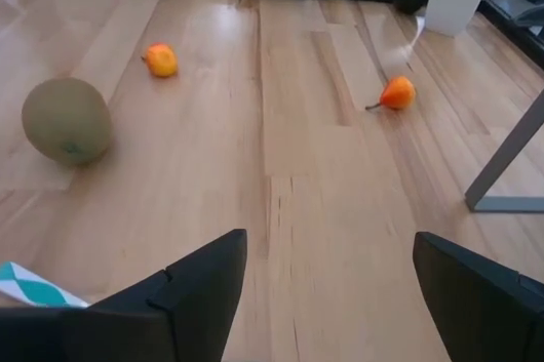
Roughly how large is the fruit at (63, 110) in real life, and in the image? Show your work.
True span ~ 5.9 cm
Edge pixels: (56, 79), (77, 164)
Span in the image = sqrt((77 - 56)**2 + (164 - 79)**2) = 88 px
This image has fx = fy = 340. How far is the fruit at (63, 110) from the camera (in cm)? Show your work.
Depth = focal length * true span / span in the image = 340 * 5.9 / 88 = 22.8 cm
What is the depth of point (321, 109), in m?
0.333
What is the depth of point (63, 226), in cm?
21.5
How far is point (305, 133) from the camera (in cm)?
30.6
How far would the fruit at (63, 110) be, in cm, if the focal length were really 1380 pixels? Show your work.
Depth = focal length * true span / span in the image = 1380 * 5.9 / 88 = 92.5 cm
